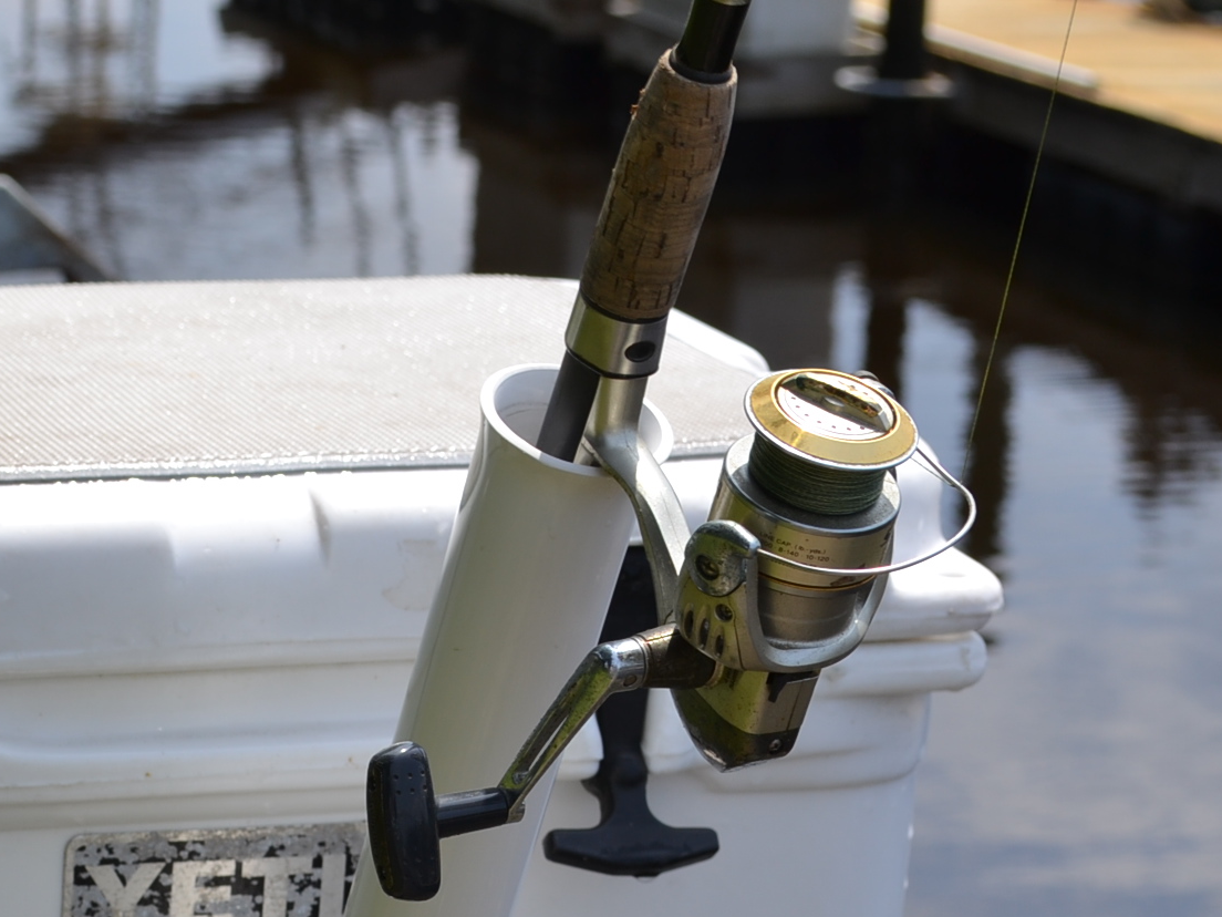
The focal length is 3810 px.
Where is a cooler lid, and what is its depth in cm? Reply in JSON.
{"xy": [4, 381], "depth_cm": 132.4}
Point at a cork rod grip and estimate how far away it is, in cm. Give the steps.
Location: (658, 195)
Edge pixels: (617, 317), (696, 80)
Span in the image = √((696 - 617)² + (317 - 80)²) = 250 px
Real span ≈ 6.8 cm
Depth = focal length × real span / span in the image = 3810 × 6.8 / 250 = 103.6 cm
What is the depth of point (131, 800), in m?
1.22
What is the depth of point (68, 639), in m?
1.19
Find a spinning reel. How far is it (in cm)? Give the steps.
Location: (706, 600)
Edge pixels: (385, 886), (915, 422)
Span in the image = √((915 - 385)² + (886 - 422)²) = 704 px
Real span ≈ 18.9 cm
Depth = focal length × real span / span in the image = 3810 × 18.9 / 704 = 102.3 cm
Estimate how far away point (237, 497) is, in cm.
120.3
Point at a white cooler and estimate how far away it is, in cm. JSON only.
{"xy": [92, 916], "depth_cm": 124.2}
